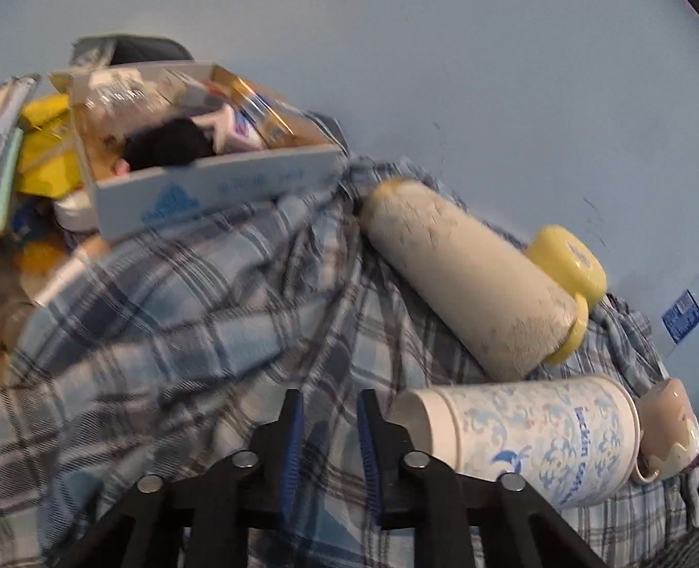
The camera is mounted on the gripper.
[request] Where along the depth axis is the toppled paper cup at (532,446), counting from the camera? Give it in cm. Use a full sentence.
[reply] The camera sees the toppled paper cup at (532,446) at a depth of 9.9cm.
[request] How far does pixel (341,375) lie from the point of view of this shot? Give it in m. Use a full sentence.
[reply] The distance from the camera to pixel (341,375) is 0.163m.
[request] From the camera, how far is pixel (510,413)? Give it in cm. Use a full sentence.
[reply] The range from the camera to pixel (510,413) is 10.9cm.
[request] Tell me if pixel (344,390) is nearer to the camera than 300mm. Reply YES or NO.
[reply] YES
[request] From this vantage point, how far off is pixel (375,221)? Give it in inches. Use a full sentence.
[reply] The estimated depth of pixel (375,221) from the camera is 9.3in.
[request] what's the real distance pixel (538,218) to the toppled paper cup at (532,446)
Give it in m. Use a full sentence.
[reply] A straight line from pixel (538,218) to the toppled paper cup at (532,446) would be 0.389m long.
